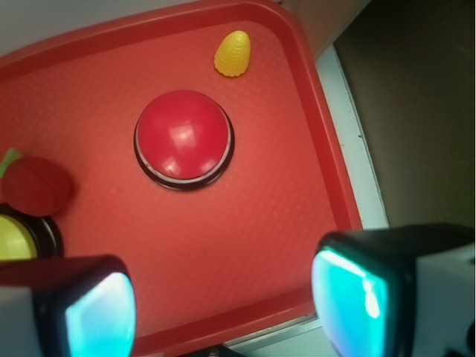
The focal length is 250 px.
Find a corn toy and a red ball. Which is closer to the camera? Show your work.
Corn toy: pixel (232, 53), depth: about 19.8 cm
Red ball: pixel (36, 187), depth: about 17.0 cm
Comparison: 17.0 < 19.8
Answer: red ball
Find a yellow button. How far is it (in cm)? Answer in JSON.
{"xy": [14, 236], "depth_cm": 17.2}
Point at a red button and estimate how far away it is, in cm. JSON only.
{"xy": [184, 139], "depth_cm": 18.1}
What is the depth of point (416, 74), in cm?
17.1
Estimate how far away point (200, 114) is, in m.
0.184
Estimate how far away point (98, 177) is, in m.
0.212
